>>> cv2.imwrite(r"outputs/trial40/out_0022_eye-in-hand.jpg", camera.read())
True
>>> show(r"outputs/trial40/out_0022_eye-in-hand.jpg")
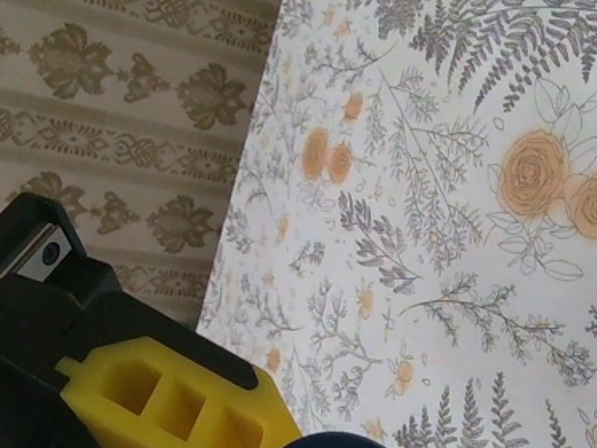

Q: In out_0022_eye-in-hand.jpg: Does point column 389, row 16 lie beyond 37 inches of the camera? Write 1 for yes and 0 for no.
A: 0
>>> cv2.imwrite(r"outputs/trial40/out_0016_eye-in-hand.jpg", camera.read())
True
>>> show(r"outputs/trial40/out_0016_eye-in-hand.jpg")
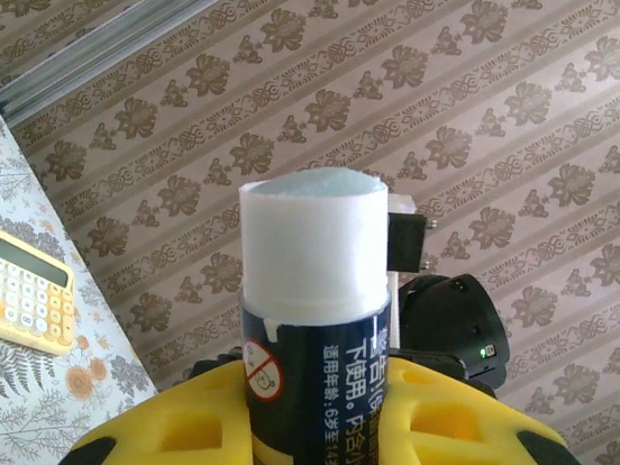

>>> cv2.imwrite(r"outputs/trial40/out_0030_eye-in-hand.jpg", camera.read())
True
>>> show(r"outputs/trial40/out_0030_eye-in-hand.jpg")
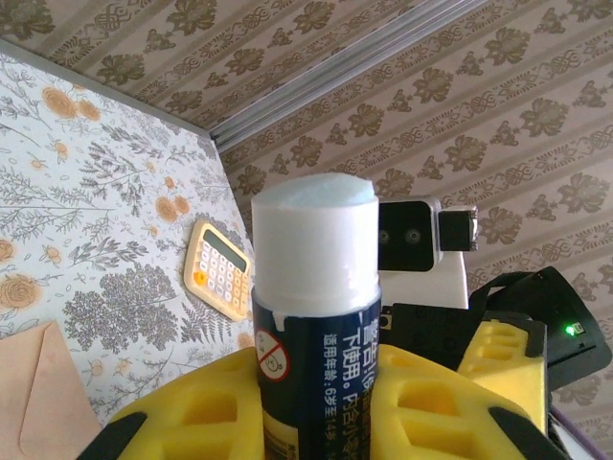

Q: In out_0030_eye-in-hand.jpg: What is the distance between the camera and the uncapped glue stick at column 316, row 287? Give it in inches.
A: Roughly 2.4 inches
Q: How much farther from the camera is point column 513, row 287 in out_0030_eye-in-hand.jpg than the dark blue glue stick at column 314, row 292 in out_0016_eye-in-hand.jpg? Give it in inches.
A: 7.7 inches
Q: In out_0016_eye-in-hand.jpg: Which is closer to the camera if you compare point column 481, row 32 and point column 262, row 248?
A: Point column 262, row 248
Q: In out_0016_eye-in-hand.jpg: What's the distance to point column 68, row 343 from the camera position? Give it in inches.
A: Roughly 19.5 inches
